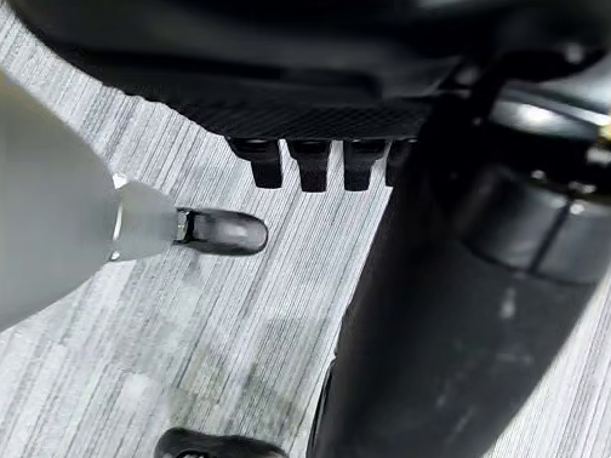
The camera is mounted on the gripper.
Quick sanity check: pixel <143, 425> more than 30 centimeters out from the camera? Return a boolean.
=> true
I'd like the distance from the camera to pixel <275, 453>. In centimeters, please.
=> ~55.5 centimeters
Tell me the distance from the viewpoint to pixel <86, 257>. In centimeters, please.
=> ~18.8 centimeters
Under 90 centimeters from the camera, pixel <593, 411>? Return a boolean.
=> true
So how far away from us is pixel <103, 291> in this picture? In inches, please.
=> ~23.7 inches
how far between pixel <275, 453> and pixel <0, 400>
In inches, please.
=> ~16.7 inches
